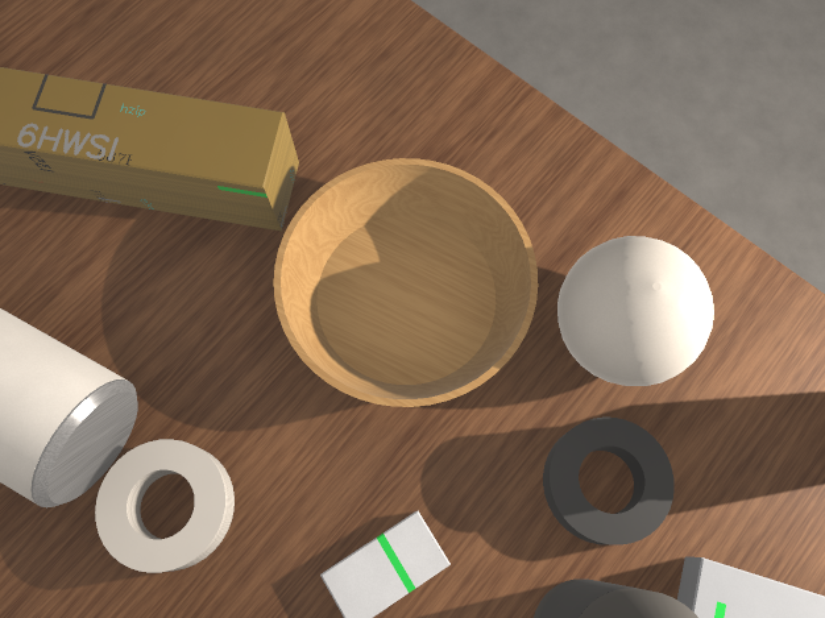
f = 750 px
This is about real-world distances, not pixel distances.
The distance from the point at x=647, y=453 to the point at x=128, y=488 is 25.0 centimeters.
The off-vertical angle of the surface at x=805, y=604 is 90 degrees.
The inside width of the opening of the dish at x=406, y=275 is 12.5 centimeters.
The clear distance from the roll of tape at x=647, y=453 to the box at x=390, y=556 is 5.7 centimeters.
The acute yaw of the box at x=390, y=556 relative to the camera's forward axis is 58 degrees.
